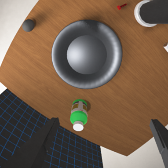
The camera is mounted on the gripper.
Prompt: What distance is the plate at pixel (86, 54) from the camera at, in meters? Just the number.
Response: 0.383

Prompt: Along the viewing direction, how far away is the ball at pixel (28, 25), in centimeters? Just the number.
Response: 31.8

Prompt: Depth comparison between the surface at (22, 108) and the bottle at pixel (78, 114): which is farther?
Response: surface at (22, 108)

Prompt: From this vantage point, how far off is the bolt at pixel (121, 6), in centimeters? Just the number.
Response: 31.3

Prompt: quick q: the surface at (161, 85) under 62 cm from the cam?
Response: yes

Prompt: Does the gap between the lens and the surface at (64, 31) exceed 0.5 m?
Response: no

